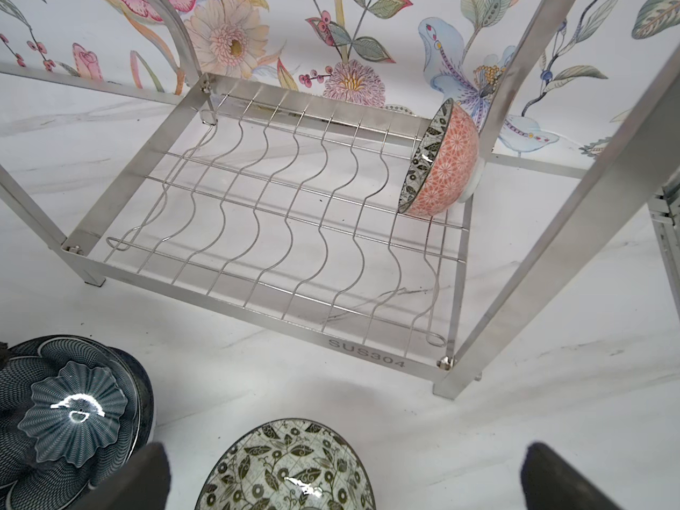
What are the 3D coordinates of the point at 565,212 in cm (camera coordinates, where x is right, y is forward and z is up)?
(9.3, 14.8, 1.7)

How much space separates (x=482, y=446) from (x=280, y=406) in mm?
182

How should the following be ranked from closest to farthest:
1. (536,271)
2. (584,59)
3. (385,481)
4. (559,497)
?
(559,497) < (536,271) < (385,481) < (584,59)

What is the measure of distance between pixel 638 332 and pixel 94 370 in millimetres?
505

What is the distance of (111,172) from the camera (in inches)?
19.05

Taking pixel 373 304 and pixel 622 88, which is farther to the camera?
pixel 622 88

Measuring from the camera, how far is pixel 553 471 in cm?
8.1

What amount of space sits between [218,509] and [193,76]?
18.11 inches

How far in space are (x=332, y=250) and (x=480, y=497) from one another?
0.847 feet

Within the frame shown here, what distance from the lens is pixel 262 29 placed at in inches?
19.54

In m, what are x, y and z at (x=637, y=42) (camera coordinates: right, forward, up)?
(0.333, 0.399, 0.221)

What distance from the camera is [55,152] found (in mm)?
501

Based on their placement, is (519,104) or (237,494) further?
(519,104)

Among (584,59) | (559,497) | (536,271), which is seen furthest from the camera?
(584,59)

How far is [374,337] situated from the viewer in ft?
1.19

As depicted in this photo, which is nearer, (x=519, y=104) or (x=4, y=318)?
(x=4, y=318)

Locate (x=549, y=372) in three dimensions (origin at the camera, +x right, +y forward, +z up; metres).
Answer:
(0.203, 0.346, -0.106)

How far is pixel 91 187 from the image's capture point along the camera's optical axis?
1.539 ft

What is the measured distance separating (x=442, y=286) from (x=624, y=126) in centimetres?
28.3

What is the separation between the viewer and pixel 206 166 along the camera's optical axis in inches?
19.01

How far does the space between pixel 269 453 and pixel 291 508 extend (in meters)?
0.04

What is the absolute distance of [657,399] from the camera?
332 mm

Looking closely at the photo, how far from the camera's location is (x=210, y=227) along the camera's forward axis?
432 mm
